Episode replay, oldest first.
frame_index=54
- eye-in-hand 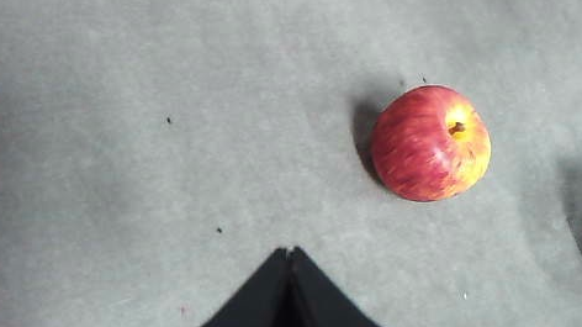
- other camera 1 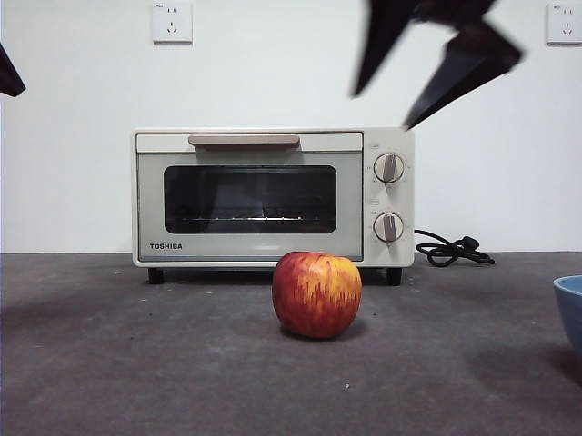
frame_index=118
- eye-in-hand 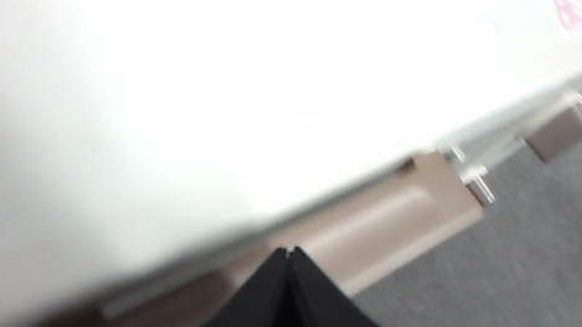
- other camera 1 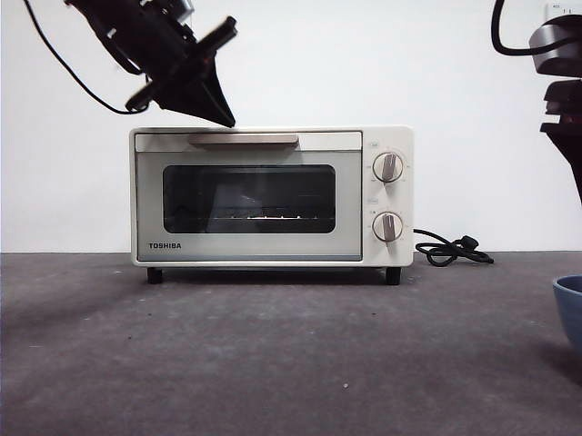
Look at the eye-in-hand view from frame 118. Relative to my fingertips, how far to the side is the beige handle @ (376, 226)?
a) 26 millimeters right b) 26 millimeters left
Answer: a) 26 millimeters right
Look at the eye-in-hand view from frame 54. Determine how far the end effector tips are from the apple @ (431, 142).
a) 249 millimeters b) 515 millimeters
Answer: a) 249 millimeters
